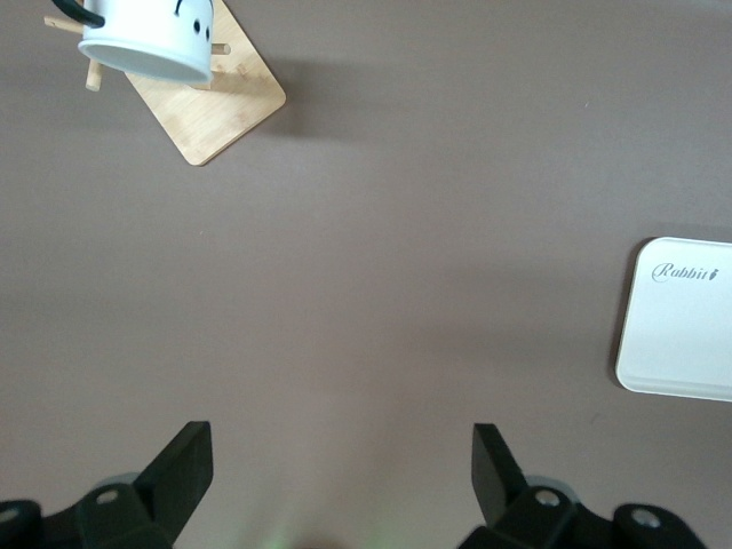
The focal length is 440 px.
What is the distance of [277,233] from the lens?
618 mm

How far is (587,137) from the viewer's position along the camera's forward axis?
1.913 ft

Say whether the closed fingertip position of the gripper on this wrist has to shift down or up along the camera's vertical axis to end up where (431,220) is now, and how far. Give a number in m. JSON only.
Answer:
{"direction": "up", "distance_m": 0.143}

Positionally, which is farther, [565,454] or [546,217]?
[565,454]

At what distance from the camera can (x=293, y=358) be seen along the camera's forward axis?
2.121 feet

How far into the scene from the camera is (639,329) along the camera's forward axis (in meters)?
0.617

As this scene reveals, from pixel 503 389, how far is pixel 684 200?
1.164 feet

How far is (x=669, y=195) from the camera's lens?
591 mm

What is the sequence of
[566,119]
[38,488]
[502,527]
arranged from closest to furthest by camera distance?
[502,527]
[566,119]
[38,488]

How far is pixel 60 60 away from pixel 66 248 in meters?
0.254

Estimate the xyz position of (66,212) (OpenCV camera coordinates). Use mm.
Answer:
(-429, -95, 623)

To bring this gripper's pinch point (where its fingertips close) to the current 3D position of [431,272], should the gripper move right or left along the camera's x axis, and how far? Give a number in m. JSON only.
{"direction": "right", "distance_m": 0.097}

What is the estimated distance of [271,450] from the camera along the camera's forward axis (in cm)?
67.1

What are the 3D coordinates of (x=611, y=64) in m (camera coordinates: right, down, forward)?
(0.312, -0.277, 0.567)

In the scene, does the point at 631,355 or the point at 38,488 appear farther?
the point at 38,488

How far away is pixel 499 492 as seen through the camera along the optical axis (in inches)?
4.60

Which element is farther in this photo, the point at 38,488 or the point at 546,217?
the point at 38,488

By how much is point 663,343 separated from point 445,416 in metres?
0.324

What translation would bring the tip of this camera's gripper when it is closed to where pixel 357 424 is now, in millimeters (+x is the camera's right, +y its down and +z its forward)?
(-8, 155, 496)

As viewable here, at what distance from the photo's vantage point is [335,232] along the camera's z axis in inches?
24.22

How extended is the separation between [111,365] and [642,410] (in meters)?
0.786

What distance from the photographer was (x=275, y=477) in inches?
26.71

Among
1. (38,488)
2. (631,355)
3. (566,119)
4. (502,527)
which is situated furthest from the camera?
(38,488)

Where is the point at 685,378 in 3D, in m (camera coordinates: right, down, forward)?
(0.450, 0.141, 0.625)

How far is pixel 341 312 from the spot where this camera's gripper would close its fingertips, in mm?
470

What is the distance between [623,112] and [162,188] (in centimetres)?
62.9

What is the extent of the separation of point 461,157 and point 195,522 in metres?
0.686
